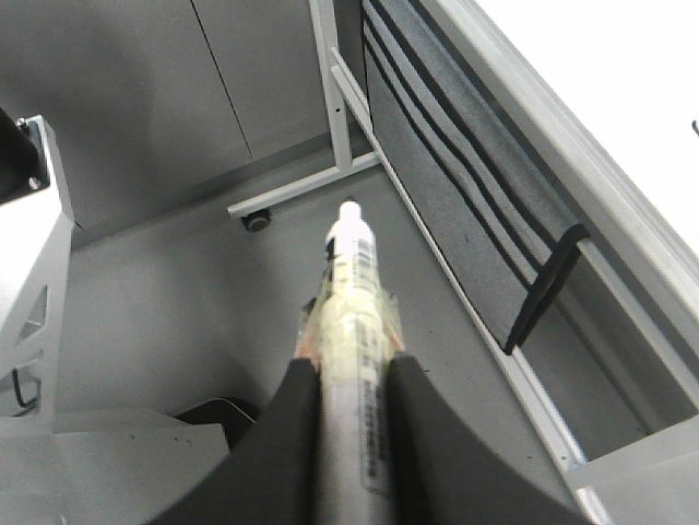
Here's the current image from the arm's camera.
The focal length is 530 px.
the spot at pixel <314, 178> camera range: 121.8 cm
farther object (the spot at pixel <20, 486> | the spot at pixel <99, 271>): the spot at pixel <99, 271>
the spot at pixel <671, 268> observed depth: 26.3 cm
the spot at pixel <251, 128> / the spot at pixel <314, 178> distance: 18.0 cm
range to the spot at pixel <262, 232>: 124.5 cm
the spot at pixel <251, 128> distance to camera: 112.5 cm
